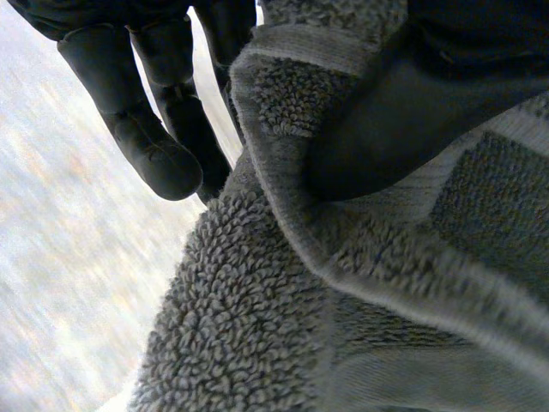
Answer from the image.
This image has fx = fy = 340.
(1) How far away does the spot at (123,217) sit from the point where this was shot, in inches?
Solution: 24.9 inches.
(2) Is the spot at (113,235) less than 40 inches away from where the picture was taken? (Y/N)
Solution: Y.
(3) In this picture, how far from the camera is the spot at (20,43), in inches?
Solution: 22.8 inches.
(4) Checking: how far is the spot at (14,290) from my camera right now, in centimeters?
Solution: 57.8 centimeters.
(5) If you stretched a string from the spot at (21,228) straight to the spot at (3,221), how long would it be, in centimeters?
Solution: 2.8 centimeters.
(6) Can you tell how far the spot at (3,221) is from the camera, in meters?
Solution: 0.573 meters.
